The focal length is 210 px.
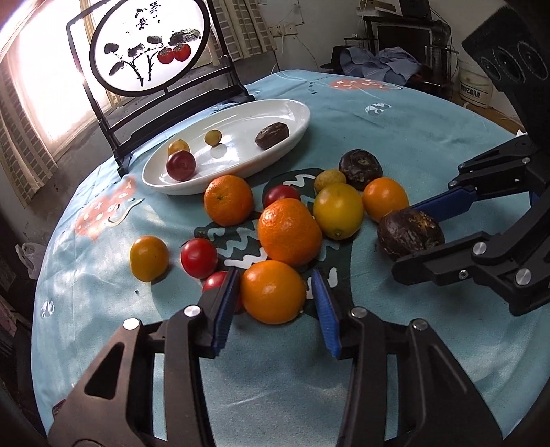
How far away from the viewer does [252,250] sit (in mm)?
169

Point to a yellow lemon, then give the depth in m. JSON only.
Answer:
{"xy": [339, 210], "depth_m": 0.136}

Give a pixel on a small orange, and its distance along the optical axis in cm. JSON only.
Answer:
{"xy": [273, 292], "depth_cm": 10.6}

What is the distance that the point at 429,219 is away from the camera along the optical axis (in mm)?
100

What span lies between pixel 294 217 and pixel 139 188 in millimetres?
290

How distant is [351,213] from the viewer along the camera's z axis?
0.136m

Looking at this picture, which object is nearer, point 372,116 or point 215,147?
point 372,116

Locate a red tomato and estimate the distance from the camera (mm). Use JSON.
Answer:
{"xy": [213, 280], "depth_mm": 125}

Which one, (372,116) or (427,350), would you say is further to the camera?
(372,116)

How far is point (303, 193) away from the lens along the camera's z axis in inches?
7.79

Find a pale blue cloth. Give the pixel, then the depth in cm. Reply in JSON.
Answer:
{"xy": [429, 144], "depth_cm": 20.4}

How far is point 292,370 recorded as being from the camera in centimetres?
9.9

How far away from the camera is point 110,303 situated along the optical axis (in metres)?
0.152

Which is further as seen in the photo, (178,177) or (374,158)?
(178,177)

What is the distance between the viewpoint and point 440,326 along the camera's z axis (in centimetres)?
8.8

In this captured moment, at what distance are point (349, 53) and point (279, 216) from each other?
1.256m

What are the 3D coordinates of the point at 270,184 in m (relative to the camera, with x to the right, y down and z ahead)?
(-0.005, -0.034, 0.213)

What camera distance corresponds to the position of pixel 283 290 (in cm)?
10.8

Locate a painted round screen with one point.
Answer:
[148, 47]

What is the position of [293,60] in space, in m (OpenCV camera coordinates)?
(0.113, -0.972, 1.037)

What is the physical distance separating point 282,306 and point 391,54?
56.92 inches

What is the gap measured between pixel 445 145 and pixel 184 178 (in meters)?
0.344
